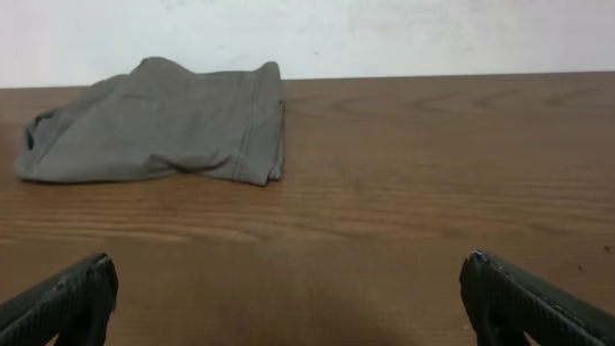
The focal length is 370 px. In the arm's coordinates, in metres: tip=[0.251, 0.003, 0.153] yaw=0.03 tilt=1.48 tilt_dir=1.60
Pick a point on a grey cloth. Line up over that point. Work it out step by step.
Grey cloth: at (164, 122)
Where the gripper would land: below the image
Offset right in the image: about -0.148 m
Offset up in the image: about 0.324 m
Image right, in the arm's axes = (cos(yaw), sin(yaw)) = (cos(0.03), sin(0.03)) = (1.000, 0.030)
Image up, in the arm's axes = (-sin(yaw), cos(yaw)) = (-0.030, 1.000)
Move = offset right * image right + offset up * image up = -0.148 * (1.000, 0.030) + 0.324 * (-0.030, 1.000) = (-0.158, 0.320) m
Goal = tip + move = (0.251, 0.003) + (-0.158, 0.320) = (0.093, 0.323) m
Length of the move = sqrt((-0.158)^2 + 0.320^2) = 0.357 m
Lined up before the move (within 0.02 m)? 0.357 >= 0.02, so no
